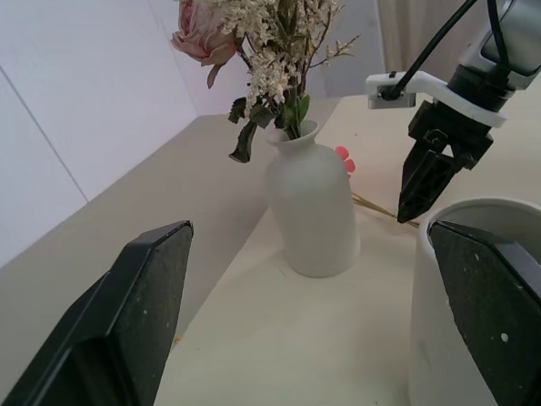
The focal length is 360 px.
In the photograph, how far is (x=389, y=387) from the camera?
24.4 centimetres

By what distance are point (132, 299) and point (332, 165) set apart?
265 millimetres

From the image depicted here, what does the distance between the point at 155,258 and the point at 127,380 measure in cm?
2.3

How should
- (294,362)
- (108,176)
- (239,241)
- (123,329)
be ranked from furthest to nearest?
(108,176), (239,241), (294,362), (123,329)

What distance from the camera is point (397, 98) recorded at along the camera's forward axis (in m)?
0.312

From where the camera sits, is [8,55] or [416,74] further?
[8,55]

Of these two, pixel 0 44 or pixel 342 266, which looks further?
pixel 0 44

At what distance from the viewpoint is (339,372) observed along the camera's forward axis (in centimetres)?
26.7

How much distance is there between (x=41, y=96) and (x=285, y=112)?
1.839 feet

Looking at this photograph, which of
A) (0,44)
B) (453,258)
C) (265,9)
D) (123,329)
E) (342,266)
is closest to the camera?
(123,329)

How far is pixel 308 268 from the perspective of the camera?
357mm

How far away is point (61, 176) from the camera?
664 millimetres

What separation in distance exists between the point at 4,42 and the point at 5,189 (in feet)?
0.791

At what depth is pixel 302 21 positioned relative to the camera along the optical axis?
0.790 feet

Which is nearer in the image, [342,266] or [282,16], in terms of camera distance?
[282,16]

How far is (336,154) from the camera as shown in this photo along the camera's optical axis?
0.321 metres

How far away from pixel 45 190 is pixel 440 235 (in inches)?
27.72

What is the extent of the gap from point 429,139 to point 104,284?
0.964 ft

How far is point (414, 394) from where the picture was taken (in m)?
0.211

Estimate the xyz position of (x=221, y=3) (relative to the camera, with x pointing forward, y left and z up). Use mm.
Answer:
(214, 29, 119)

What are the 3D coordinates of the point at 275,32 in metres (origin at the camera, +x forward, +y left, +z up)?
(0.236, -0.004, 0.112)

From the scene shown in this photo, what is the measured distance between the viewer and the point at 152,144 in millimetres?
855

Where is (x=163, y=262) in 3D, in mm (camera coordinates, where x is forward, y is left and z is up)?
(79, 23, -13)
